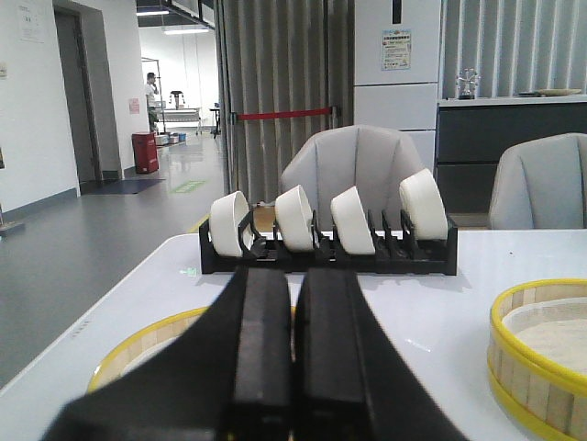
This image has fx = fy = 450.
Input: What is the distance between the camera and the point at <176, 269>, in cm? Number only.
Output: 76.3
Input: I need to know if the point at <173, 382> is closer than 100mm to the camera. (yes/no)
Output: Yes
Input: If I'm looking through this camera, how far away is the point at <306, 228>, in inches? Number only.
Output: 28.3
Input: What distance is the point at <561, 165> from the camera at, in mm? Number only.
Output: 1078
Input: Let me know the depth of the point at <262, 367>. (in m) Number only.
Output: 0.077
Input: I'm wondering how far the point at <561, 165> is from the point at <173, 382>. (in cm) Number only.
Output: 120.7
